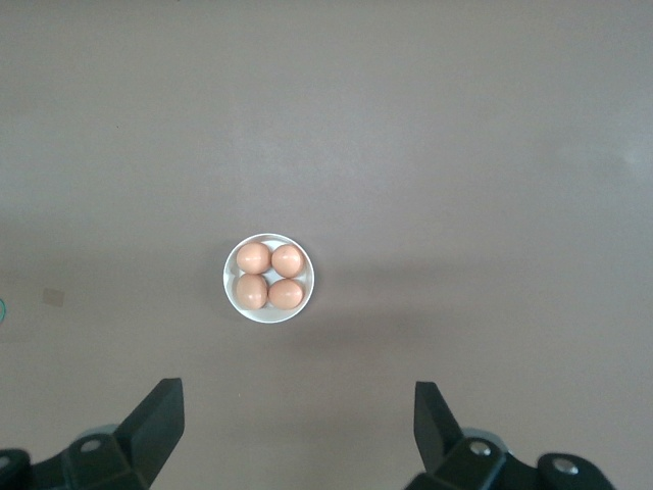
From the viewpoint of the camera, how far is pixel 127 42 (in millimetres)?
531

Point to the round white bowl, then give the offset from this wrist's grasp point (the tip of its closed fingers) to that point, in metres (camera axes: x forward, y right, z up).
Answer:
(267, 279), offset (0.375, -0.072, 0.015)

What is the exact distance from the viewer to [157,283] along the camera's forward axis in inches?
22.20

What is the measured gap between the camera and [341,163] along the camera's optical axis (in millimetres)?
549

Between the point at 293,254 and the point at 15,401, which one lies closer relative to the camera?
the point at 293,254

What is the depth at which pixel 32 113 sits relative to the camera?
539 mm

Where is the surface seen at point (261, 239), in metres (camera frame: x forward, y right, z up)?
(0.536, -0.091, 0.010)

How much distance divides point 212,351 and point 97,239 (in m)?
0.229

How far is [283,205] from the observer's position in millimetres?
554

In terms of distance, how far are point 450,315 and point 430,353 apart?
63mm

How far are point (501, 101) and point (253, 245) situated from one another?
15.42 inches

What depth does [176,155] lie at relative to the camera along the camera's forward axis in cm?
54.6

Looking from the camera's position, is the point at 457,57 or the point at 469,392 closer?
the point at 457,57

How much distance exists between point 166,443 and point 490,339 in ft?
1.744

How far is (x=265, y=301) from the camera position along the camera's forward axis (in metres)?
0.528

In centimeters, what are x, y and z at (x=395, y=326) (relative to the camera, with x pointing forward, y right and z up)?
(57.1, 9.6, -11.5)

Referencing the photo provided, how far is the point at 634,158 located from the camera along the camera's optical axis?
550 mm

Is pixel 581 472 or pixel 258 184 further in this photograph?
pixel 258 184
